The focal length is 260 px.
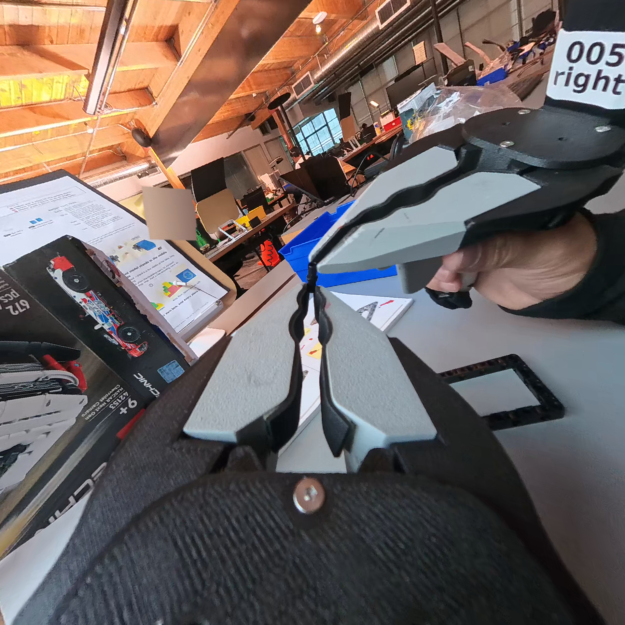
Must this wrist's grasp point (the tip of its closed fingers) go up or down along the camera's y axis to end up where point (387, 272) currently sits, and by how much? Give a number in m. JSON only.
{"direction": "up", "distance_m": 0.050}

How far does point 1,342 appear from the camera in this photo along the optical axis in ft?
0.843

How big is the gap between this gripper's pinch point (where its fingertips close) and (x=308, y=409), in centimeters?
16.5

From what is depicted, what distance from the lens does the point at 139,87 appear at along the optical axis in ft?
15.761

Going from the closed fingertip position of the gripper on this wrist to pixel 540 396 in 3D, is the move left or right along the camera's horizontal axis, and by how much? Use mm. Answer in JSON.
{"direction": "right", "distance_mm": 155}

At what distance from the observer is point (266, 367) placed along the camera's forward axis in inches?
3.26

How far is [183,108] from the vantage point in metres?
4.813

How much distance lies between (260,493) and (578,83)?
22.1cm

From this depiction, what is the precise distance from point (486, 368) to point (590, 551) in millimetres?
115

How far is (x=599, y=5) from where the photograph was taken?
0.109 m

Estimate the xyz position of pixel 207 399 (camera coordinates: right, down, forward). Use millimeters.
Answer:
(-29, 24, 73)

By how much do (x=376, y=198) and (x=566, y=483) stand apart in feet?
0.612

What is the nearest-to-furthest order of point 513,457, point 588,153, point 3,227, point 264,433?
point 264,433
point 588,153
point 513,457
point 3,227

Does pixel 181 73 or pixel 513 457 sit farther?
pixel 181 73

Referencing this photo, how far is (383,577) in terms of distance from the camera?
0.133ft

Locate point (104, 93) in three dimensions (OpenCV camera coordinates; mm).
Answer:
(-2970, -3113, 3735)

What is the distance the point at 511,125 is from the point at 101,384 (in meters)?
0.443

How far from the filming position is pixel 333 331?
0.325 ft

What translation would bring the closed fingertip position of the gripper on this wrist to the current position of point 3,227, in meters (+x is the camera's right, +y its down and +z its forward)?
(-0.522, -0.129, 0.290)

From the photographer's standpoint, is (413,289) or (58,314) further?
(58,314)

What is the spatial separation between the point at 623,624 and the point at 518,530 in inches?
5.24

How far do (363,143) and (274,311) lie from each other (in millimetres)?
4079

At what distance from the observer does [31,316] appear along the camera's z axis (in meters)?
0.275

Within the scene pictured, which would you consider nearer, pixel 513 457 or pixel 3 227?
pixel 513 457

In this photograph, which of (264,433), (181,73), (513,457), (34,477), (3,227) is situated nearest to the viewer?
(264,433)

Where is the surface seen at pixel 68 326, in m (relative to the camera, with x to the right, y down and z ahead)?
(-0.276, 0.016, 0.296)

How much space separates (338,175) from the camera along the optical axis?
1022 millimetres
